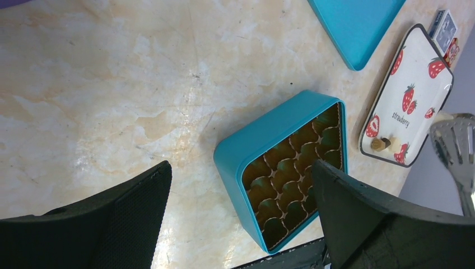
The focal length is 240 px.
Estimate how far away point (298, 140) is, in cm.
31.5
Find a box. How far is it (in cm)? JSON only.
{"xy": [266, 155], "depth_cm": 29.6}
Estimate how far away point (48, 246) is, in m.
0.055
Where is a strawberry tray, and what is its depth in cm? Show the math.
Position in the image: (416, 87)
Edge pixels: (382, 159), (435, 45)
Span in pixels = √((435 - 382)² + (159 - 45)²) = 126 px
Real span ≈ 27.2 cm
Distance = focal length · real span / span in pixels = 240 · 27.2 / 126 = 51.8 cm
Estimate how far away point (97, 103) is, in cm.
21.6
